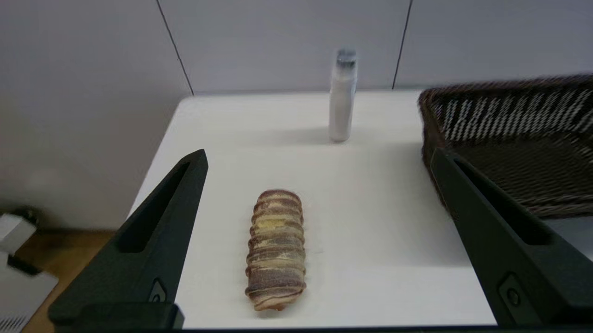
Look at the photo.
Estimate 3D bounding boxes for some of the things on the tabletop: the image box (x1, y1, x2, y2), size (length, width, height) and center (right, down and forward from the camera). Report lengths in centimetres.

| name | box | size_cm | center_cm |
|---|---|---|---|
| brown striped bread roll | [245, 190, 306, 311] | [14.1, 6.5, 4.4] | [-2.3, 9.9, 36.2] |

